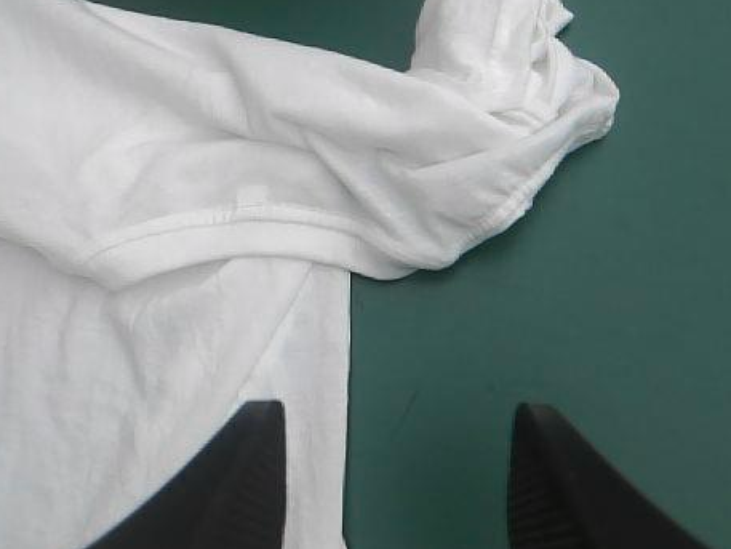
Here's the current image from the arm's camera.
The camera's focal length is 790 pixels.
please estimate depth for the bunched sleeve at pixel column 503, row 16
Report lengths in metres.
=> 0.371 metres
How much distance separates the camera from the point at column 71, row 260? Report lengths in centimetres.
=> 39.6 centimetres
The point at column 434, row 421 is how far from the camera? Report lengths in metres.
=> 0.372 metres
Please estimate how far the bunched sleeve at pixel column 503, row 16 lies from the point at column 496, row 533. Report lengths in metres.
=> 0.240 metres
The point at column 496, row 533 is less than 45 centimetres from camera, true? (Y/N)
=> Y
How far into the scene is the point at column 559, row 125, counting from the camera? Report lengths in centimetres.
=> 36.4 centimetres
